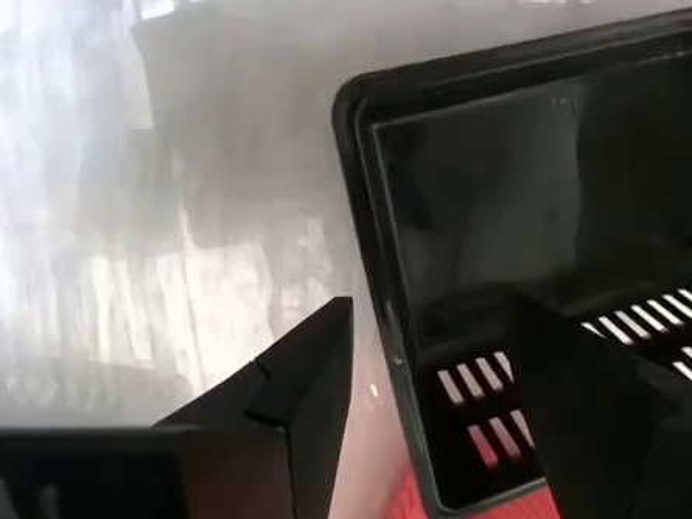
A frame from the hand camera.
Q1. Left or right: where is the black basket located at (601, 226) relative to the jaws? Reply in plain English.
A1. Measured against the claw, the black basket located at (601, 226) lies right.

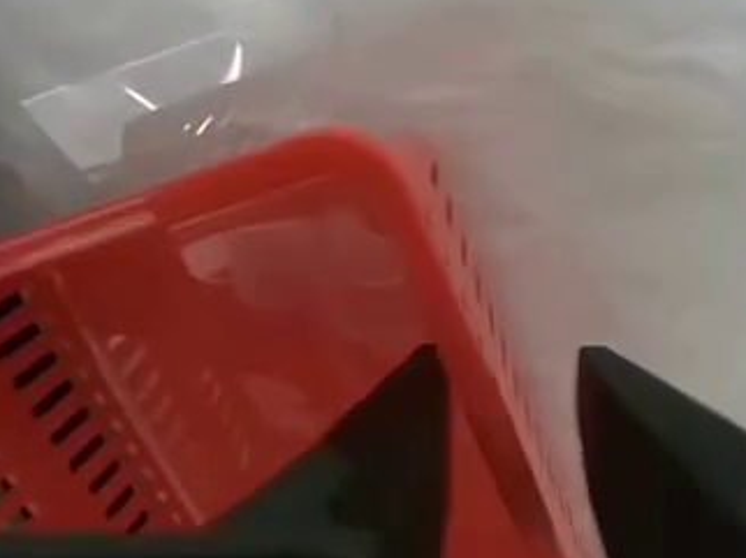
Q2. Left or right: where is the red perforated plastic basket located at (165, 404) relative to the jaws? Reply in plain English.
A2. Measured against the claw, the red perforated plastic basket located at (165, 404) lies left.

